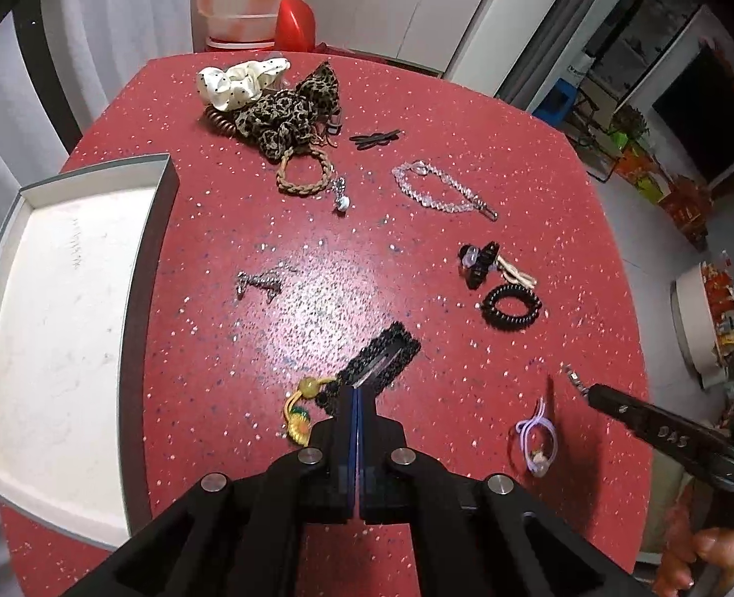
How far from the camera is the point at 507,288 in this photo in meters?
0.260

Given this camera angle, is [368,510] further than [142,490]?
No

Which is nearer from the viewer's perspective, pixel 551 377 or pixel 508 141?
pixel 551 377

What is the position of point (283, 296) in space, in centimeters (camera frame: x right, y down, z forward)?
(-5.9, -0.2, 21.4)

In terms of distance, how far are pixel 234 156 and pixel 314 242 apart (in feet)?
0.411

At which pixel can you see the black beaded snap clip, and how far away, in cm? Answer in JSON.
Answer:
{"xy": [385, 355], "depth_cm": 21.2}

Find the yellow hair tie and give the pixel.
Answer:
[301, 413]

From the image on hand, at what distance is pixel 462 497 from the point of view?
0.064m

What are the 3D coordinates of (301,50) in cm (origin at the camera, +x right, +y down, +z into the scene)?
(-15.6, -61.8, 57.2)

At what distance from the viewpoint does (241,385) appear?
185mm

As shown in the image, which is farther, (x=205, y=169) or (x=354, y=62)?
(x=354, y=62)

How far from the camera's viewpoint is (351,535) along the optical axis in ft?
0.535

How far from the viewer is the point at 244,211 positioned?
0.763 feet

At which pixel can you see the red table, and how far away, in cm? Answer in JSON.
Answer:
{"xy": [405, 97], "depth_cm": 35.5}

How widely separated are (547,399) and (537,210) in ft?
0.729

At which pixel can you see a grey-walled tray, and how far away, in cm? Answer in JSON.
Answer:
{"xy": [150, 272], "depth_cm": 18.5}

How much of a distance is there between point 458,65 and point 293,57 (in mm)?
1404

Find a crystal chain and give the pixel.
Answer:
(435, 192)

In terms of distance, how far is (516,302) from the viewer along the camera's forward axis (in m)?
0.265

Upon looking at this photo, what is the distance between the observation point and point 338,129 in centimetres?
29.3

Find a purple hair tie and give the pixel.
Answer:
(535, 438)

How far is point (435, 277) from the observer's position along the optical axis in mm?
251

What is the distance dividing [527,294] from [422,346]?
12.3 cm
